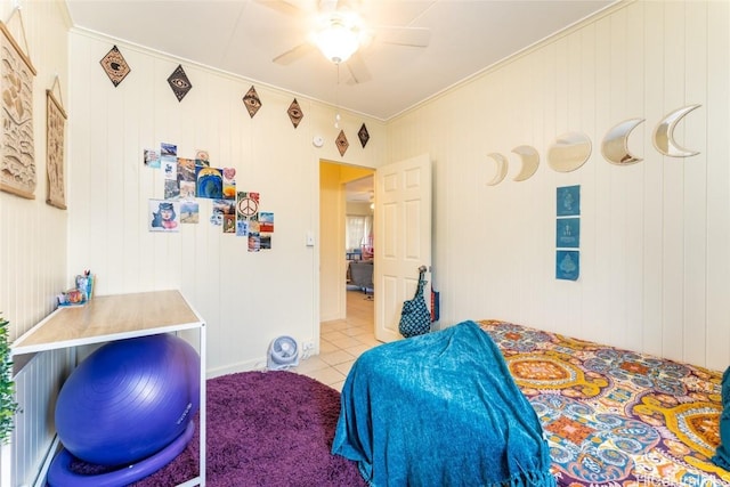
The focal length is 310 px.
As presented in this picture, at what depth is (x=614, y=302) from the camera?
199 centimetres

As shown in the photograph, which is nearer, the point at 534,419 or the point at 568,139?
the point at 534,419

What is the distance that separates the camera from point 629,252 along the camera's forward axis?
6.29 feet

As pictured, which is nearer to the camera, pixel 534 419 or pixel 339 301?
pixel 534 419

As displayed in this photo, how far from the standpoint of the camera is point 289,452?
66.9 inches

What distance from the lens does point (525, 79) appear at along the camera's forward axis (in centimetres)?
246

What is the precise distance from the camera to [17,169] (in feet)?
4.30

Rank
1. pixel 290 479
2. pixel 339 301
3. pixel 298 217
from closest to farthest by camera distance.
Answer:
pixel 290 479
pixel 298 217
pixel 339 301

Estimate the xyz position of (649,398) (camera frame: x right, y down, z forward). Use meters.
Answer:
(1.23, 0.67, 1.33)

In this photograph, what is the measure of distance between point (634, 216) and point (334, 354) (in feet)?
9.10

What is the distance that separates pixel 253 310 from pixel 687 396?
2.91 meters

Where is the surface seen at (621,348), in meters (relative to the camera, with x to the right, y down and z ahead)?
(1.62, 0.66, 1.94)

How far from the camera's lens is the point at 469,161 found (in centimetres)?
291

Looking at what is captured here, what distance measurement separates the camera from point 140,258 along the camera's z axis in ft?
7.85

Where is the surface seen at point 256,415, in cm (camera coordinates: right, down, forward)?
(-73, 115, 205)

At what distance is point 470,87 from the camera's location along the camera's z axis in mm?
2881

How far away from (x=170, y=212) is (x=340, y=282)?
9.48 feet

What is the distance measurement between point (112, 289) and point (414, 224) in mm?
2658

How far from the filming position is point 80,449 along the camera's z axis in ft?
4.63

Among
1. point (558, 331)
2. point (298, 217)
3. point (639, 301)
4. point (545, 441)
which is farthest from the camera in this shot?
point (298, 217)

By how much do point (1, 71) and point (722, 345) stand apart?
3458 millimetres

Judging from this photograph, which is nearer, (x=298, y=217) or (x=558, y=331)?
(x=558, y=331)

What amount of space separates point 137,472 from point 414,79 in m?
3.35
